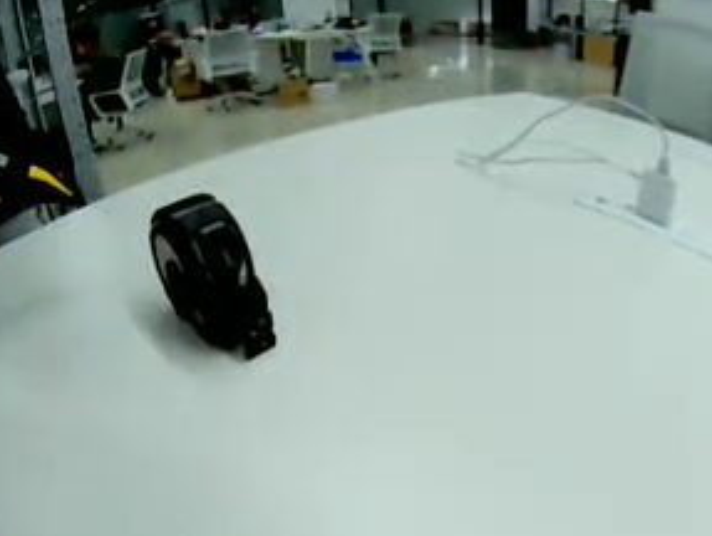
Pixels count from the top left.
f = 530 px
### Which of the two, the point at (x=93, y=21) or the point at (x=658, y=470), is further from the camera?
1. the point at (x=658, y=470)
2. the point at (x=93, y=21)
2

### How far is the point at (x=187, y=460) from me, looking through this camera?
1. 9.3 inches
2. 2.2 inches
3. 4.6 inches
1

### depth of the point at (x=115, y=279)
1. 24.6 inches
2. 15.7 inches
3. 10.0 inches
2

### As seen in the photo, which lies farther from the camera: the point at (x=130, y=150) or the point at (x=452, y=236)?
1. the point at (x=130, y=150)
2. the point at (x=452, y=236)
1

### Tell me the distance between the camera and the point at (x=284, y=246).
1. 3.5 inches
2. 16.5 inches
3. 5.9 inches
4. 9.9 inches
2

